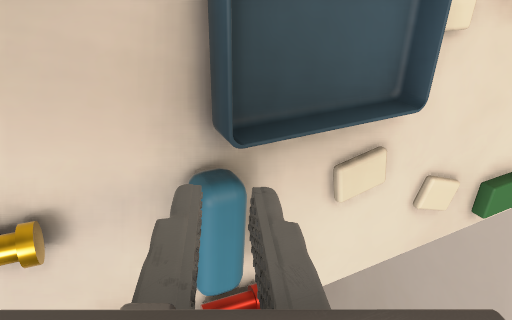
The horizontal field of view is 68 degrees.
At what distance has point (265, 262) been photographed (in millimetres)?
113

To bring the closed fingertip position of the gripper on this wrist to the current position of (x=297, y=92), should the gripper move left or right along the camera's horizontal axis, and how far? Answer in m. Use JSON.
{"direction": "right", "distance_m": 0.041}

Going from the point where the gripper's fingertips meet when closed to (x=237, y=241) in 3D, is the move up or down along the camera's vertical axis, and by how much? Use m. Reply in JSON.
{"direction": "down", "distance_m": 0.033}

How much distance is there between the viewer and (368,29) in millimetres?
258

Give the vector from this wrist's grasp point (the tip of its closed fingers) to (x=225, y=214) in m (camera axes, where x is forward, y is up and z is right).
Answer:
(0.065, -0.013, -0.005)

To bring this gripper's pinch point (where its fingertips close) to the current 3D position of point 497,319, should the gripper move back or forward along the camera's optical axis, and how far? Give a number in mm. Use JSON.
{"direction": "back", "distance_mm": 85}

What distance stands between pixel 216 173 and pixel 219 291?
83 mm

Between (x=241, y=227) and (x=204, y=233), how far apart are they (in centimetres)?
2.4

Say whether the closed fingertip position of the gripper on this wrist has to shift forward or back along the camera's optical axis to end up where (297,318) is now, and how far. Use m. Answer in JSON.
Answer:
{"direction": "back", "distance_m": 0.089}

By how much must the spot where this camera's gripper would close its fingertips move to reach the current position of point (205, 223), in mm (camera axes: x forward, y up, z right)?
(65, -18, -17)

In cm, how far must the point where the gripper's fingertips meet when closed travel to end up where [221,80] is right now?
7.5

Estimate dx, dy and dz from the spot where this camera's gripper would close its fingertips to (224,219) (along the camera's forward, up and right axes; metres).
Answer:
(0.066, -0.016, -0.006)

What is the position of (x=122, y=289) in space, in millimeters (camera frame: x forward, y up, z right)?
(259, -89, -92)

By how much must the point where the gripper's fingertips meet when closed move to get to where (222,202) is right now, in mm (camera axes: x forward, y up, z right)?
(61, -5, -7)

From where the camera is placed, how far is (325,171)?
302mm

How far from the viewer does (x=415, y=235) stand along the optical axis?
41.1cm

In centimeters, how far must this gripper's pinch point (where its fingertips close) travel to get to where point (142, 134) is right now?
8.5

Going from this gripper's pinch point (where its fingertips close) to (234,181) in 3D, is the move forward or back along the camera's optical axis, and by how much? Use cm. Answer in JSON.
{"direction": "forward", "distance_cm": 6.9}

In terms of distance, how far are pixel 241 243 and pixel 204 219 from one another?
0.115 feet

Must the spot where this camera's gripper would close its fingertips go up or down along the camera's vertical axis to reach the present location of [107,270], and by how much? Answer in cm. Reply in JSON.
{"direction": "down", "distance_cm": 5.3}
